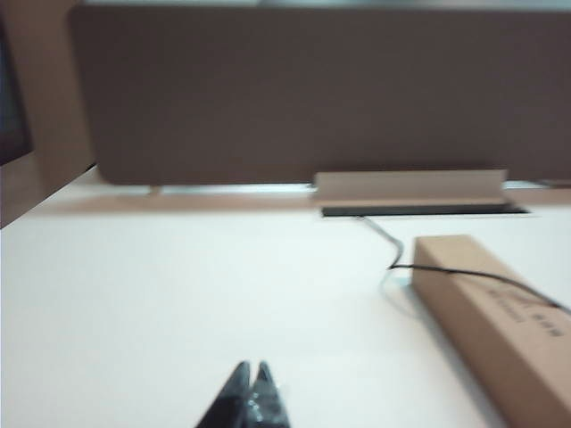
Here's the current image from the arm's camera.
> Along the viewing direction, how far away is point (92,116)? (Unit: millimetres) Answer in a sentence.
It's roughly 750 mm from the lens.
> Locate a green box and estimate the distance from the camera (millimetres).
This photo doesn't show any green box.
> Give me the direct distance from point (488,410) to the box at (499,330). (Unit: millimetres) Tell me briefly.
Just about 66 mm.
